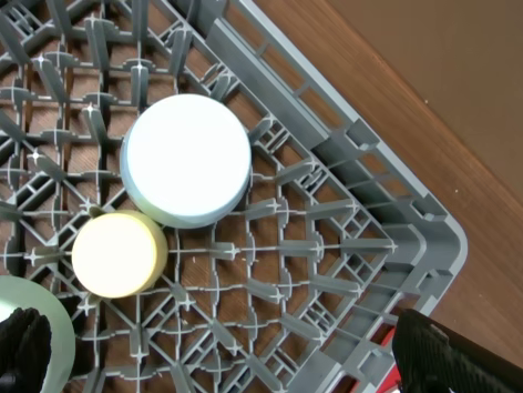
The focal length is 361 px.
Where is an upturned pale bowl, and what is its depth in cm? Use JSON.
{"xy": [186, 158], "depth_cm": 28.5}
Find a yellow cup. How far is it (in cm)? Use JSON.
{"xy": [119, 254], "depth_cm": 24.4}
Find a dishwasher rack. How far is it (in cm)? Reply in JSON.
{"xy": [388, 223], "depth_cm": 39.9}
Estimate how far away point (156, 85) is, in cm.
38.7
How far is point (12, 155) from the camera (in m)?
0.346
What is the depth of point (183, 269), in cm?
36.4
